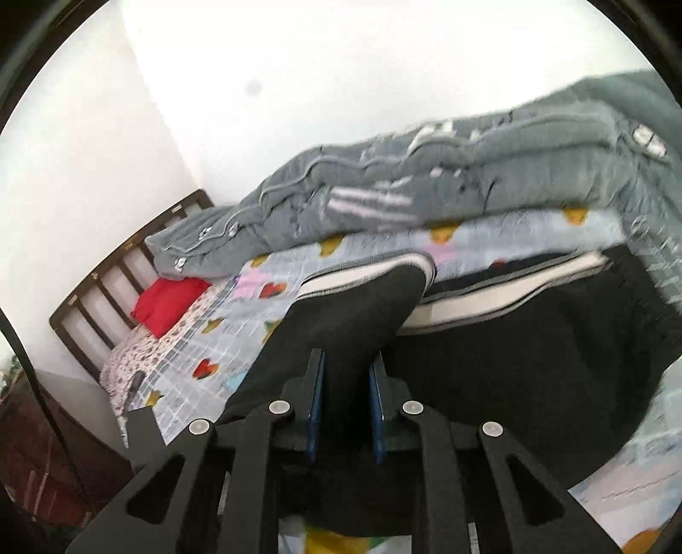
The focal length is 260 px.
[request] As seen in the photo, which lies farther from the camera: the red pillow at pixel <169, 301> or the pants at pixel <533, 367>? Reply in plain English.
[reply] The red pillow.
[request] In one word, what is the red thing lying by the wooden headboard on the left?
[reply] Pillow
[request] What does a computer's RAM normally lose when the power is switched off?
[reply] The data stored in it
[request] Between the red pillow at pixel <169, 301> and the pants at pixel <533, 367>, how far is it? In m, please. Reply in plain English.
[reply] Roughly 0.978 meters in a straight line.
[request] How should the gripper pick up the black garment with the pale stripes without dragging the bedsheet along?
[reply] Pinch only a fold of the black fabric and lift it straight up before moving it sideways.
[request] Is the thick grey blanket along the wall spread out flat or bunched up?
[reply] Bunched up
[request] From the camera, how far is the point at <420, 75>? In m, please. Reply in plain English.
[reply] It's roughly 0.478 meters from the lens.
